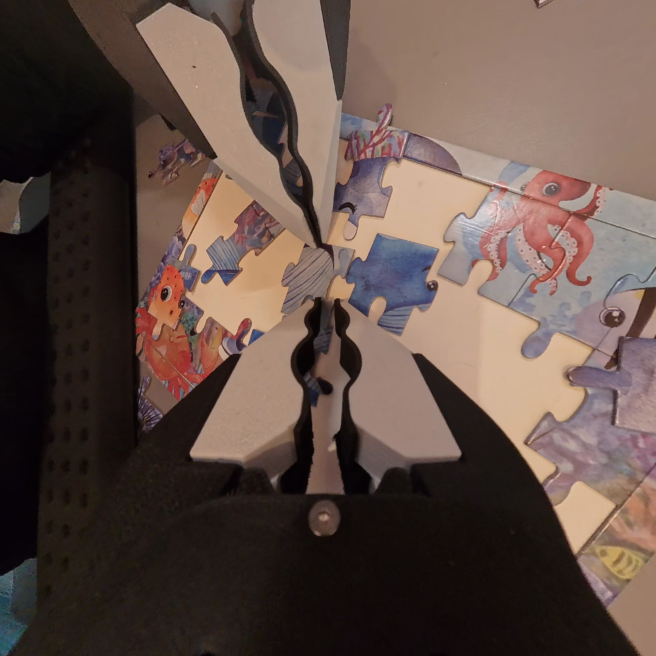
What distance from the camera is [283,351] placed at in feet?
0.315

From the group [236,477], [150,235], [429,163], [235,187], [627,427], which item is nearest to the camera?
[236,477]

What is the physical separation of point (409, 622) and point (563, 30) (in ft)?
0.720

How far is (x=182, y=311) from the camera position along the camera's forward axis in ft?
0.663

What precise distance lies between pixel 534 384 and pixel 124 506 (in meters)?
0.143

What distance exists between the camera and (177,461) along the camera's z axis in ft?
0.204

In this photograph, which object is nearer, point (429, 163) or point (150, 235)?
point (429, 163)

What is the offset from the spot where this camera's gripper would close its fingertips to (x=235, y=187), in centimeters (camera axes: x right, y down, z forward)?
(-6.6, -8.5, 4.2)

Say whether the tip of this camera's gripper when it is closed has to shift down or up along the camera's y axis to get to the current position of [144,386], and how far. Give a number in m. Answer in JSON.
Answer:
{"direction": "down", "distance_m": 0.060}

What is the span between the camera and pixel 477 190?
133 mm

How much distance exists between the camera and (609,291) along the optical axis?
11.1 cm

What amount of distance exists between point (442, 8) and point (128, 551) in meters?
0.254

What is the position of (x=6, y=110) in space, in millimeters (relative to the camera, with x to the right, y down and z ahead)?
(-241, -163, 206)

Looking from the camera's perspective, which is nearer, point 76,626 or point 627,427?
point 76,626

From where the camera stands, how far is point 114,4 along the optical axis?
3.37 inches

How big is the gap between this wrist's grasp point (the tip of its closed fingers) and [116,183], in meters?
0.218

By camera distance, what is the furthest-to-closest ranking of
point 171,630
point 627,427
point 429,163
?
point 429,163 → point 627,427 → point 171,630

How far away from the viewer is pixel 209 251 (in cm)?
19.7

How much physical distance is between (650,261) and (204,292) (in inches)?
9.12

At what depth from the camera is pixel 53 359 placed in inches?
8.82

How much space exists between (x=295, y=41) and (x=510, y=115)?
10.3 cm

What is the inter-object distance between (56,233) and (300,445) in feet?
1.027

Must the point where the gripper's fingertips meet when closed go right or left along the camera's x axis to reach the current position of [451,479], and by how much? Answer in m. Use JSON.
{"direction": "right", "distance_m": 0.026}

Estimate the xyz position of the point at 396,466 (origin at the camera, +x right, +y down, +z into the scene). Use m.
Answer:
(0.016, 0.032, 0.065)

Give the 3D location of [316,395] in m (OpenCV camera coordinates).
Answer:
(-0.007, 0.038, 0.155)

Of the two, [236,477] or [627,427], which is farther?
[627,427]

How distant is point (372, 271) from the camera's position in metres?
0.150
